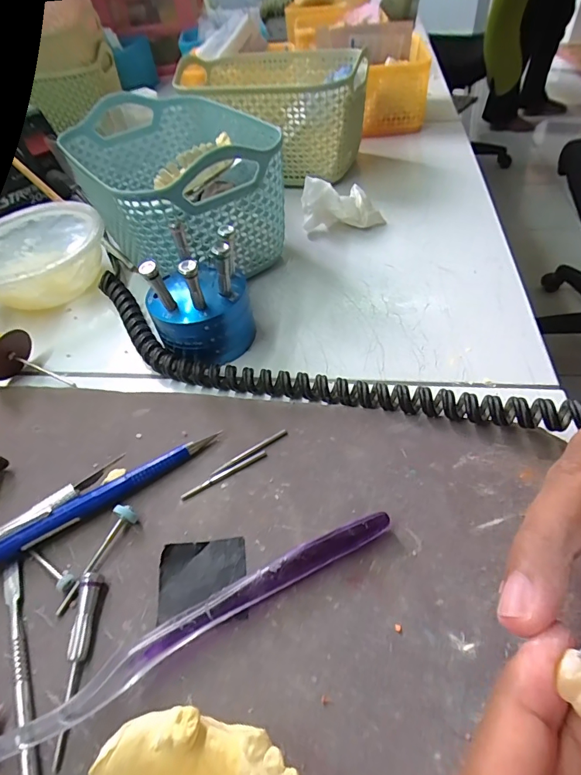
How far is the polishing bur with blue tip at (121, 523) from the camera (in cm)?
17.9
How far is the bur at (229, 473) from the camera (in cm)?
20.4
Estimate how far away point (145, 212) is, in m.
0.279
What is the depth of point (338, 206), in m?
0.329
